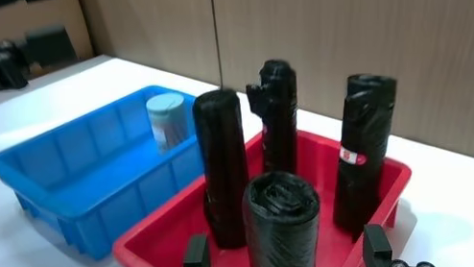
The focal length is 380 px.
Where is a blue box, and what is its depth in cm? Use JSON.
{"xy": [58, 171], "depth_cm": 48.2}
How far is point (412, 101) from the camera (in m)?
0.536
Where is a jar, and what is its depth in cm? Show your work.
Pixel: (168, 120)
Endpoints: (151, 125), (186, 116)
Apparent size = √((186 - 151)² + (125 - 116)²) = 36 px
Actual size ≈ 4.7 cm
Depth = focal length · actual size / apparent size = 380 · 4.7 / 36 = 49.6 cm
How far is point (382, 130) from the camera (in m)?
0.352
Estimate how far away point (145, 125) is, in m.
0.580
